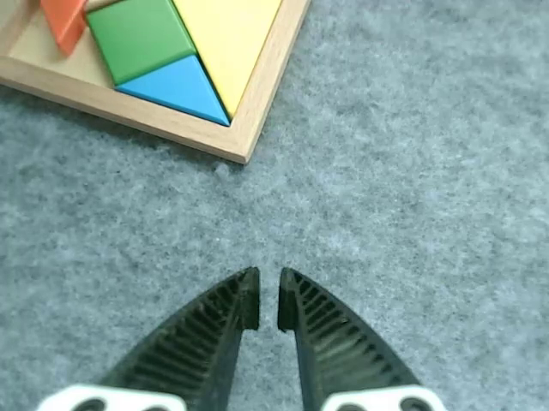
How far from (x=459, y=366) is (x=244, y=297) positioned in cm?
8.6

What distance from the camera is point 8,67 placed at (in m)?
0.151

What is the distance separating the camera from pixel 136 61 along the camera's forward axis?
15.2 cm

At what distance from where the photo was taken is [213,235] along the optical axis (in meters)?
0.146

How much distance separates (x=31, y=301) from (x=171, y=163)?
0.070 meters

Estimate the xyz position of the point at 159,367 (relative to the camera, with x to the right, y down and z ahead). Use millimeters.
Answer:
(-27, 34, 82)

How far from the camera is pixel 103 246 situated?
0.473 feet

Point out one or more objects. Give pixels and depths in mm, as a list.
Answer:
- counter [413, 171]: 155 mm

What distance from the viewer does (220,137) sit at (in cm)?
14.6

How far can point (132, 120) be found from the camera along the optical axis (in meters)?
0.148

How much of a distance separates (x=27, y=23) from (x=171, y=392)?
167 mm

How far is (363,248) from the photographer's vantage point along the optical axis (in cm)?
14.7

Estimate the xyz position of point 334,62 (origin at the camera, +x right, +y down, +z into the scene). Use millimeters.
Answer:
(21, -61, 166)

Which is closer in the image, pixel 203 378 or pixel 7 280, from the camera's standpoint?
pixel 203 378

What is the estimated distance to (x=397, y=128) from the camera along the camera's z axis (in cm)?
15.9

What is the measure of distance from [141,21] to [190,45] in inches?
0.89

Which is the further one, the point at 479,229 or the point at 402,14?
the point at 402,14
